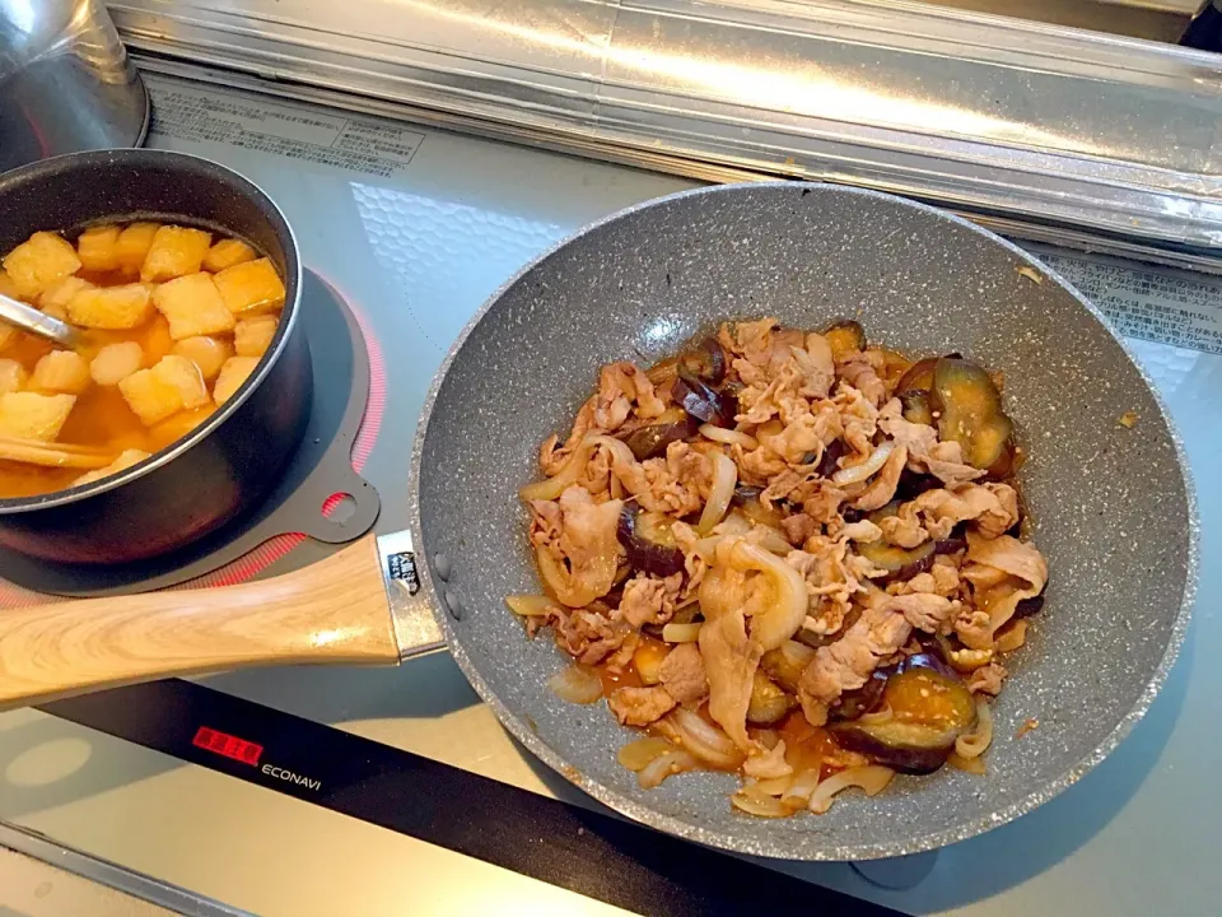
**Depth of the fried tofu cube at <164, 390> from the viewer in centimeters?**
Around 44.9 cm

**At what distance from the camera does the sliced eggplant at <913, 718> appear in centimeters?**
Around 38.8 cm

**Checking: how far is the stir-fried pork slice at <952, 513> from my camera right now in centimeters?**
Around 42.4 cm

**Range to the sliced onion at <782, 596> in centimeters?**
Around 39.9 cm

**Give me the depth of the surface at <1036, 222>. (Unit: centimeters)**
Around 52.1 cm

